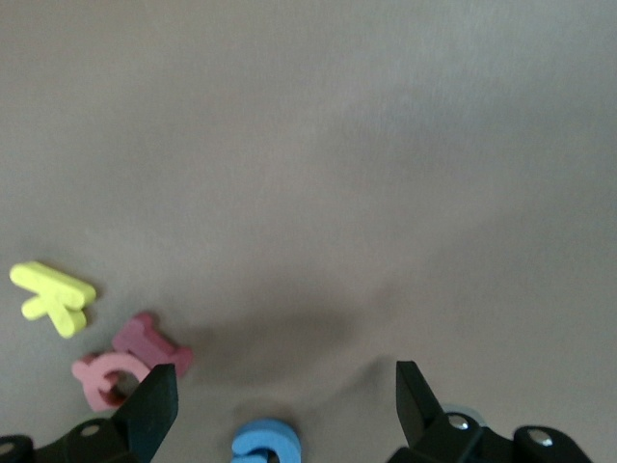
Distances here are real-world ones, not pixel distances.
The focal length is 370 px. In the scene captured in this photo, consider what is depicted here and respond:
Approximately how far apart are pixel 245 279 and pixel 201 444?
80mm

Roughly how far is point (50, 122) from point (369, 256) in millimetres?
147

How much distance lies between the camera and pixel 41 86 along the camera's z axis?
0.15 meters

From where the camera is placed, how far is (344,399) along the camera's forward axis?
165 mm

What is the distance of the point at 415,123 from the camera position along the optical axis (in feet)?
0.50

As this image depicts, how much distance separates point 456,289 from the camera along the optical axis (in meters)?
0.16

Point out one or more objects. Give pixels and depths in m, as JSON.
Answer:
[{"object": "yellow letter", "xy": [53, 296], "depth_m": 0.156}, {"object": "red letter", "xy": [128, 365], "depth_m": 0.158}]

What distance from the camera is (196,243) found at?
0.16 metres

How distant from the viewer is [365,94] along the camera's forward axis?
0.15m

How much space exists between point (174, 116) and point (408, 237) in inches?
4.37

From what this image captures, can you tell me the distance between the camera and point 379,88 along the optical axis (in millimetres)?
152

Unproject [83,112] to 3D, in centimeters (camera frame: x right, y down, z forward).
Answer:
(-9.6, -5.1, 15.6)

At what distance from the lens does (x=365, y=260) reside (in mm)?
160

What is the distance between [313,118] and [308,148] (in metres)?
0.01

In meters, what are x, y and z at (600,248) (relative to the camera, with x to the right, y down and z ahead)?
(0.123, 0.006, 0.156)
